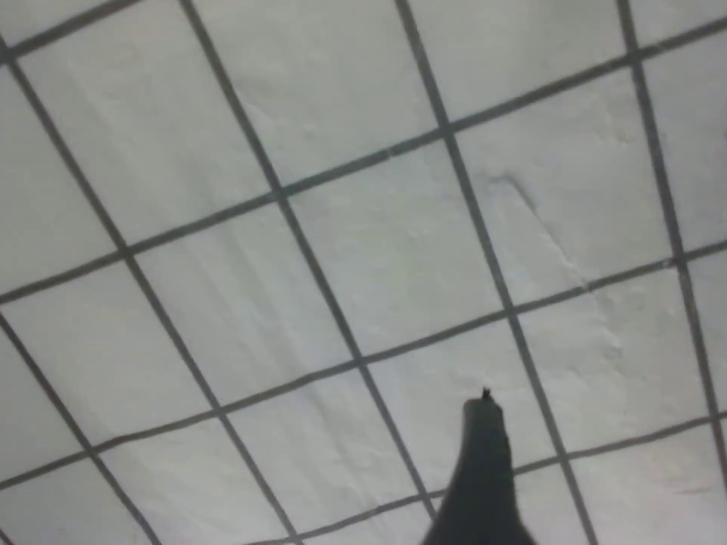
Please identify which of the point at 23,408 and the point at 672,251 is nearest the camera.
The point at 672,251.
In this picture, how far from the camera is the point at 469,219? No need to be exact.
15 cm.
Estimate the camera's range to the point at 616,260. No need to be exact.
16 cm.
What distance is the point at 201,359 from the camera at? No need to be exact.
17 cm.
dist the point at 201,359 to the point at 616,260? No need to be exact.
10 cm.
